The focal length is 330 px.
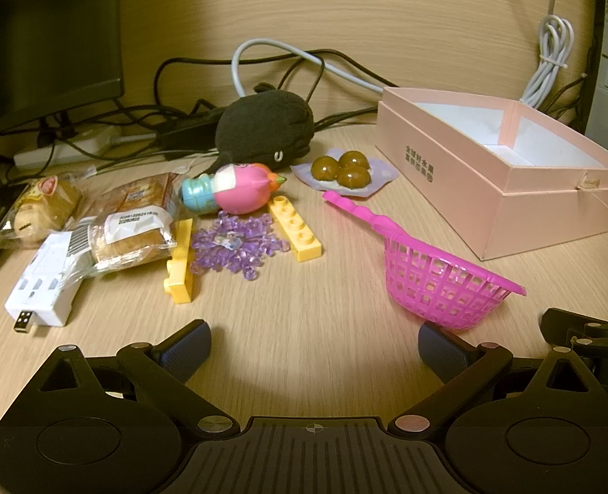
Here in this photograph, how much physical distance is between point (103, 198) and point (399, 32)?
36.2 centimetres

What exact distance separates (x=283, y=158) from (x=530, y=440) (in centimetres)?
26.6

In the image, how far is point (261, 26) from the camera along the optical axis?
1.091ft

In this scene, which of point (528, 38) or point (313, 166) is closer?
point (313, 166)

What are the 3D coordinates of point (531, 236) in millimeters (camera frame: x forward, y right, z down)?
(197, 159, -7)

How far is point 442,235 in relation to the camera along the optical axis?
0.222 metres

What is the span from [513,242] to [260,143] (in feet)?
0.684

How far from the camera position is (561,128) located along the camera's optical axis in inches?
10.79

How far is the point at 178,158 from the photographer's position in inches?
13.23

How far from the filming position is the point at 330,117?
40.1cm

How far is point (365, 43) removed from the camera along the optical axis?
0.344m

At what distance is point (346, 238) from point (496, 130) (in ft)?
0.940

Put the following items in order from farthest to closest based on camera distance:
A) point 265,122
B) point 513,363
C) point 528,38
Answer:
point 528,38 > point 265,122 > point 513,363

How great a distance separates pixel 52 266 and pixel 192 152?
202mm

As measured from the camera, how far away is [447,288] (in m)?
0.125

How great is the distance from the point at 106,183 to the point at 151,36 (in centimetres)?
19.8

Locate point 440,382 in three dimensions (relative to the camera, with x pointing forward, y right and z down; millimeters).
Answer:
(136, 62, 62)

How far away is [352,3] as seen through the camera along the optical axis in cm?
31.3

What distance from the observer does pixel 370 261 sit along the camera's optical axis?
20.2 centimetres

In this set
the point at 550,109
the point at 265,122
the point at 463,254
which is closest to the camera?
the point at 463,254

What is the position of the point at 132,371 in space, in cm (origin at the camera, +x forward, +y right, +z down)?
(7.9, -4.7, 3.4)

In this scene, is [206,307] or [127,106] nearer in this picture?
[206,307]

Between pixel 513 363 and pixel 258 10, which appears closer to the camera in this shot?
pixel 513 363
